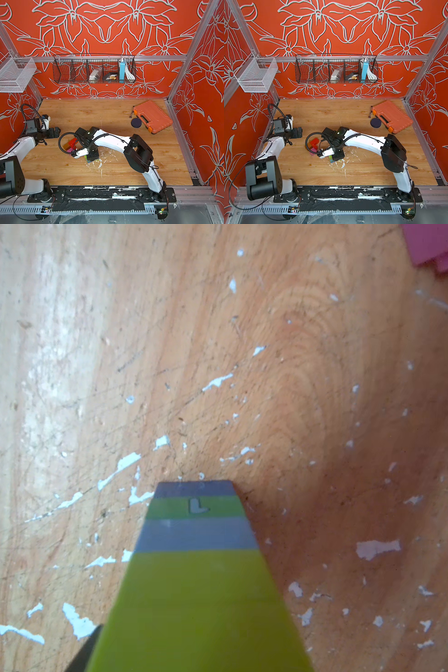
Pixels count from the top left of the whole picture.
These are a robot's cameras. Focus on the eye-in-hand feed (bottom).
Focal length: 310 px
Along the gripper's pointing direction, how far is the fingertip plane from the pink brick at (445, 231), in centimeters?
4.8
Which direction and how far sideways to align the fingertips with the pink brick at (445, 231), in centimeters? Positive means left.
-7.6
